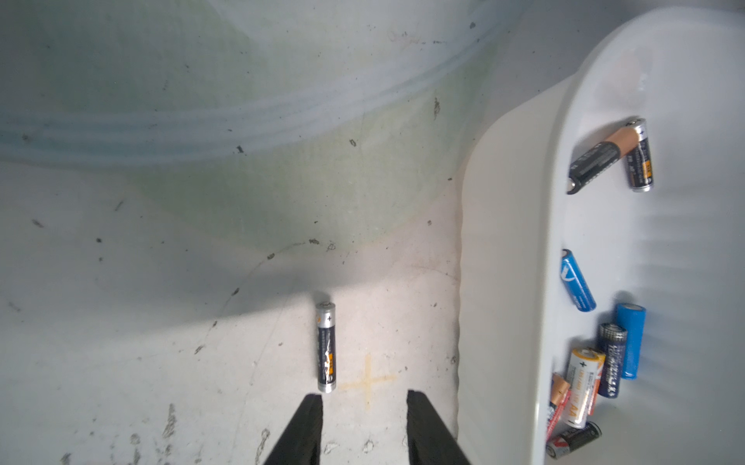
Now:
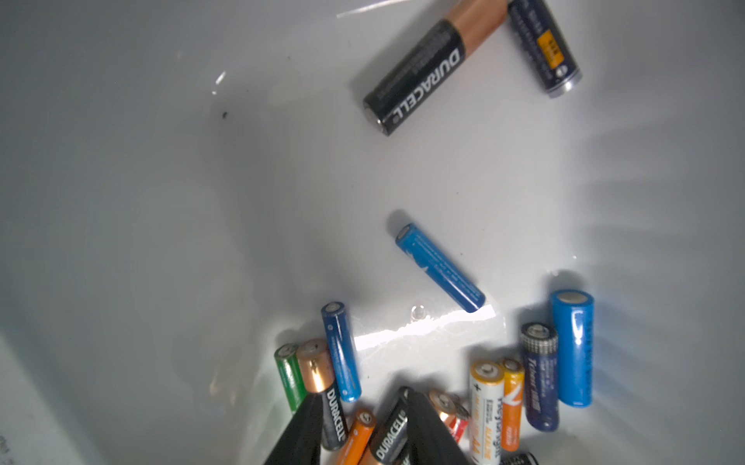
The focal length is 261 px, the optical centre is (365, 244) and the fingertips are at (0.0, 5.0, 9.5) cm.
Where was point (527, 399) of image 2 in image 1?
[603, 374]
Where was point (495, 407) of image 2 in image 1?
[593, 378]
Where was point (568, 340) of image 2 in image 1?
[632, 333]
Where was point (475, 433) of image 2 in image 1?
[574, 400]
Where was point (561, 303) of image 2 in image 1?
[627, 310]
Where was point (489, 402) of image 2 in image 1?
[591, 374]
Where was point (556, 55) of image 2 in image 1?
[648, 172]
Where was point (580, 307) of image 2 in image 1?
[640, 312]
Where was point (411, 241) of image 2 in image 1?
[569, 261]
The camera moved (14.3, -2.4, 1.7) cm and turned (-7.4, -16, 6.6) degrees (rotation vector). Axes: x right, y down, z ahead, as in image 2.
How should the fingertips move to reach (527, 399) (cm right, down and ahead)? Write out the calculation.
Same point in image 1: (603, 374)
Lens distortion: small
With the camera's turn undone = (603, 374) rotated by (7.4, 16, -6.6) degrees = (783, 335)
Disparity in x = 783 − 527 = 256 px
Pixels from centre = 783 − 365 = 418 px
Depth = (focal length × move right − pixels from centre × move ahead) ÷ disparity = (261 × 14.3 − 418 × 1.7) ÷ 256 = (3732.3 − 710.6) ÷ 256 = 3021.7 ÷ 256 = 11.8 cm
Right of the camera ≈ 7.4 cm
Down from the camera ≈ 6.6 cm
From the fingertips = (right, down, depth) − fingertips = (7.4, 6.6, 11.8) − (0.0, 5.0, 9.5) = (7.4, 1.6, 2.3) cm
Between the fingers? no
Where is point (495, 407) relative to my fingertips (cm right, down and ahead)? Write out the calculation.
Same point in image 1: (593, 378)
Lens distortion: small
With the camera's turn undone = (593, 378) rotated by (7.4, 16, -6.6) degrees = (764, 340)
Disparity in x = 764 − 495 = 269 px
Pixels from centre = 764 − 365 = 399 px
Depth = (focal length × move right − pixels from centre × move ahead) ÷ disparity = (261 × 14.3 − 399 × 1.7) ÷ 269 = (3732.3 − 678.3) ÷ 269 = 3054 ÷ 269 = 11.4 cm
Right of the camera ≈ 5.6 cm
Down from the camera ≈ 6.7 cm
From the fingertips = (right, down, depth) − fingertips = (5.6, 6.7, 11.4) − (0.0, 5.0, 9.5) = (5.6, 1.7, 1.9) cm
Between the fingers? no
